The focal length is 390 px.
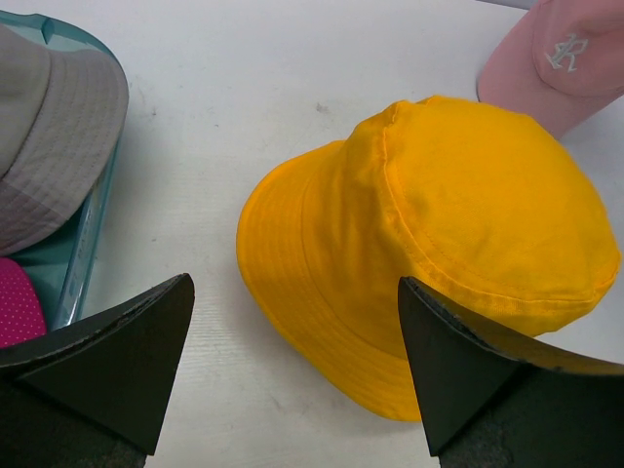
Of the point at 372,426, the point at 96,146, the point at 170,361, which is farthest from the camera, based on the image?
the point at 372,426

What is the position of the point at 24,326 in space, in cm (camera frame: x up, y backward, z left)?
(-5.7, -24.6, 18.5)

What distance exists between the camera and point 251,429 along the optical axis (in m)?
0.321

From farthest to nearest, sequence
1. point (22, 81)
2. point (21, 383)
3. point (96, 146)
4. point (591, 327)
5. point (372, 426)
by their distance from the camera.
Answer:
point (591, 327)
point (372, 426)
point (96, 146)
point (22, 81)
point (21, 383)

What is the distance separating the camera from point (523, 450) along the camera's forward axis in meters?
0.066

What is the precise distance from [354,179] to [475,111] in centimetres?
7.7

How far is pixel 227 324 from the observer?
348mm

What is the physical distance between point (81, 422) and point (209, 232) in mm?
307

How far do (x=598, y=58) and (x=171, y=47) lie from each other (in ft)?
1.622

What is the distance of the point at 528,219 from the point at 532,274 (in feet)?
0.083

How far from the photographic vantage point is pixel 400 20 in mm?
569

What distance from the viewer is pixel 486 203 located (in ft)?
0.575

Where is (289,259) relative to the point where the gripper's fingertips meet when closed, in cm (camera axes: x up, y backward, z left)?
(0.3, -9.8, 0.8)

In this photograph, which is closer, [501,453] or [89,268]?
[501,453]

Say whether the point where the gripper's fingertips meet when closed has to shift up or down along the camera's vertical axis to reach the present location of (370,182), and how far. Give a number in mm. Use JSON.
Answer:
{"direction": "up", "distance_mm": 44}

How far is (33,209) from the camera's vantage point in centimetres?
27.0

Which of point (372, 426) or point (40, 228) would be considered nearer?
point (40, 228)

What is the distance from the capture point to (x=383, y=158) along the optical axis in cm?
18.9

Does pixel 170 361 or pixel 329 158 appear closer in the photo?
pixel 170 361

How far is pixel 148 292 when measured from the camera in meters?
0.121

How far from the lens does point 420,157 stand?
0.185m

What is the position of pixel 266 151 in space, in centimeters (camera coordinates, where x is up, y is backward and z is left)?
(9.6, -42.6, 4.8)

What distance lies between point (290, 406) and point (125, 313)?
0.883 feet

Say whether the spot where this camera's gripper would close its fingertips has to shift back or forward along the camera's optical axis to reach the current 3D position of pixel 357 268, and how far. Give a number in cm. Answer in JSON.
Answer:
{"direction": "forward", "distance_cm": 5.5}

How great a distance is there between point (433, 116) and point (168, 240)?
0.869ft

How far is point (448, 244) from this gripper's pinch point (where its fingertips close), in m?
0.072

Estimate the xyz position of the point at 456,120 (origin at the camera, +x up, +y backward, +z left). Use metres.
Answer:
(0.061, -0.199, -0.077)
